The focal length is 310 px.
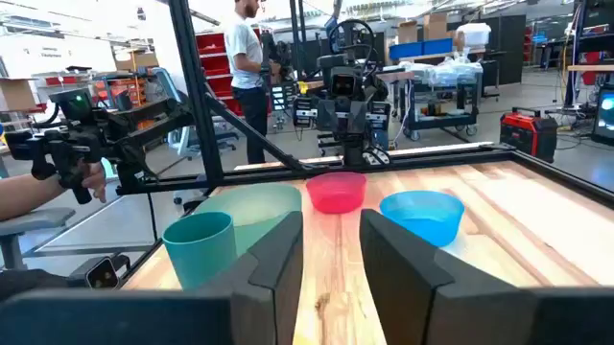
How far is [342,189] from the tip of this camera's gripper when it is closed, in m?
0.468

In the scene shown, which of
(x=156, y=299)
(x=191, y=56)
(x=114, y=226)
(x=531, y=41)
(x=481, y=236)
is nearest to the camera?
(x=156, y=299)

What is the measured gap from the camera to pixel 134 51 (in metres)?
4.314

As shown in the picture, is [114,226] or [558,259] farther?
[114,226]

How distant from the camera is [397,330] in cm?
7.6

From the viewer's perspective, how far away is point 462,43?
3189 millimetres

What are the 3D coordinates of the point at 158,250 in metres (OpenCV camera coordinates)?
(-0.238, 0.123, 0.498)

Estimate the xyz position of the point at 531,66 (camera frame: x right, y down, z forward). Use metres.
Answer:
(3.196, -1.524, 4.365)

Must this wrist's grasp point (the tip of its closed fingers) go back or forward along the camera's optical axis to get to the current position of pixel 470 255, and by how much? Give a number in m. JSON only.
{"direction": "forward", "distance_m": 0.286}

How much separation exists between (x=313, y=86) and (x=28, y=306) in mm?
616

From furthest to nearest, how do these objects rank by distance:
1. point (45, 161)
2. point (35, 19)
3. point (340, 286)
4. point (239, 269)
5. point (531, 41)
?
point (531, 41) > point (35, 19) > point (45, 161) > point (340, 286) > point (239, 269)

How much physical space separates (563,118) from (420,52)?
1.769 meters

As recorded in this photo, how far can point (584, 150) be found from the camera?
274.8cm

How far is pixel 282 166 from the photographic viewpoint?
0.814 metres

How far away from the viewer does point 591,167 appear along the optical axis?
237.7cm

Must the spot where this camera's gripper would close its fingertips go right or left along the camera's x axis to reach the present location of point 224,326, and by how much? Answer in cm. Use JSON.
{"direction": "left", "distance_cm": 2.0}

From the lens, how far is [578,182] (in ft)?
1.745

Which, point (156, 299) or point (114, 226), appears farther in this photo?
point (114, 226)

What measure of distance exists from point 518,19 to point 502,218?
5003 millimetres

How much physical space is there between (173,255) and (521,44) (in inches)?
211.89

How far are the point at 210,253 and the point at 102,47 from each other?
4.995 metres

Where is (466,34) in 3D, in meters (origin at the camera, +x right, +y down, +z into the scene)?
(1.638, -1.433, 3.155)

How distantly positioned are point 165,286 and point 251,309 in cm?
43.1

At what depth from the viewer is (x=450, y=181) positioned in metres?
0.647

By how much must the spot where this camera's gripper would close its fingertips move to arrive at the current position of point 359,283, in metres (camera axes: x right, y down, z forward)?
(0.052, 0.112, 0.260)

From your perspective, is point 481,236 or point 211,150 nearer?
point 481,236

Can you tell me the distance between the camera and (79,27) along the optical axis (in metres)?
4.012
